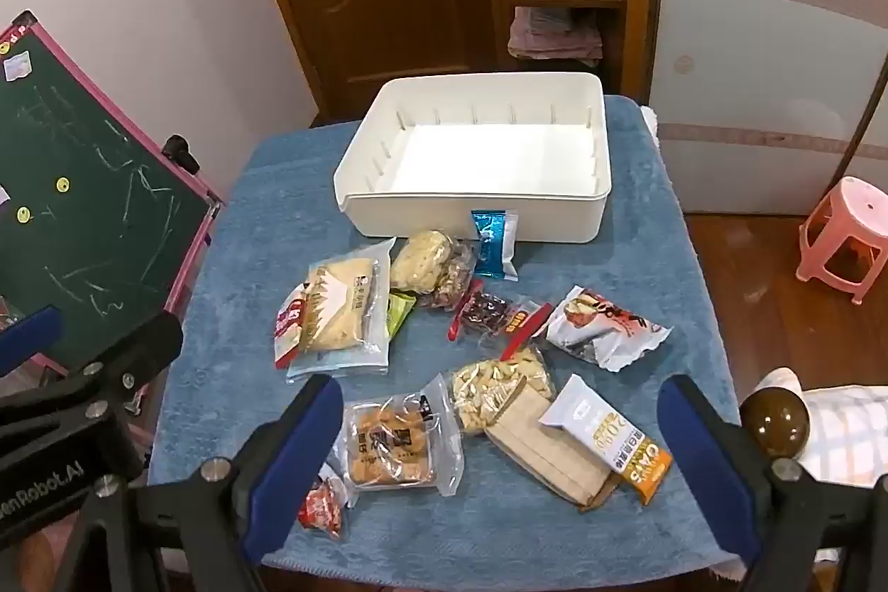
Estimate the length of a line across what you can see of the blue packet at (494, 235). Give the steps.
Real size ≈ 7.5 cm
Endpoints: (494, 211), (494, 278)
Size in pixels = 278 - 211 = 67 px
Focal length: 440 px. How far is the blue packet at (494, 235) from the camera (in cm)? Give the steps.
Depth = focal length * real size / size in pixels = 440 * 7.5 / 67 = 49.3 cm
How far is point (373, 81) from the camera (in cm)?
171.4
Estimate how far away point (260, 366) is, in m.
0.44
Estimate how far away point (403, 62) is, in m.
1.64
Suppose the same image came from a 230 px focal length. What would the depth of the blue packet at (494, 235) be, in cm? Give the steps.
Depth = focal length * real size / size in pixels = 230 * 7.5 / 67 = 25.7 cm
